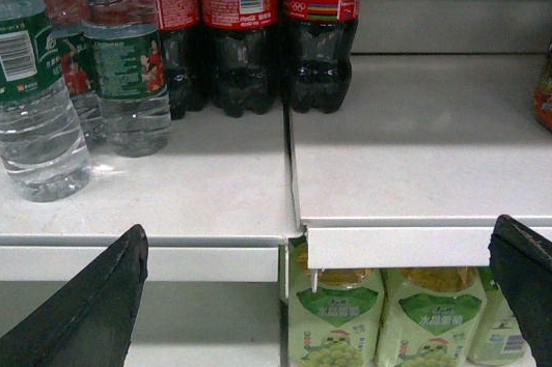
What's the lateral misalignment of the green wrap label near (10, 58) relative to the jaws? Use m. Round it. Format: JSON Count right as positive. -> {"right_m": -0.19}
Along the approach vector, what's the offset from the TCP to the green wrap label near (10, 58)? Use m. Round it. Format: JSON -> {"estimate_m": 0.19}
